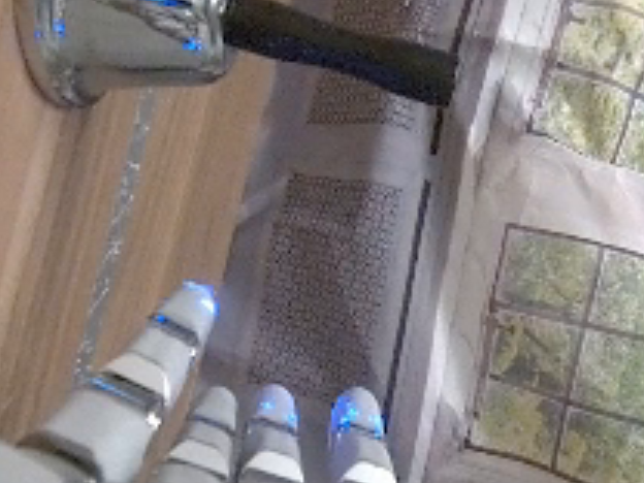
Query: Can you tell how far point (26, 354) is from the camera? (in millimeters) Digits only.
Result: 249
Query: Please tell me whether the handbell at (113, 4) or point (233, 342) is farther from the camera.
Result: point (233, 342)
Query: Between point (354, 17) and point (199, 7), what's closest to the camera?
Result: point (199, 7)
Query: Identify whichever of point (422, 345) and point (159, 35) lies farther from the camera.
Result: point (422, 345)
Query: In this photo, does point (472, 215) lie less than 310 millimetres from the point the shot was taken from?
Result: no
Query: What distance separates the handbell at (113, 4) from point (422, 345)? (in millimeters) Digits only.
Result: 368
